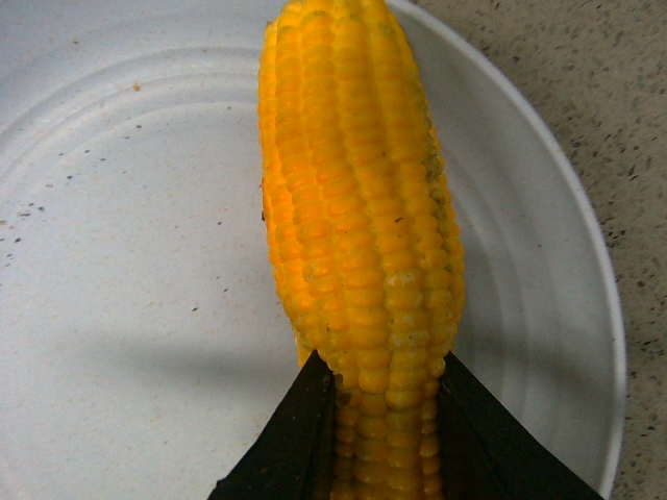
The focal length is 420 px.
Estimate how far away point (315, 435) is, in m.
0.068
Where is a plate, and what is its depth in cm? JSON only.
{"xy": [149, 365], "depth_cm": 13.1}
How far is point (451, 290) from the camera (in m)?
0.084
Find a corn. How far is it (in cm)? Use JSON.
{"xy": [367, 252], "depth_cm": 8.1}
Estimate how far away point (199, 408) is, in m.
0.131
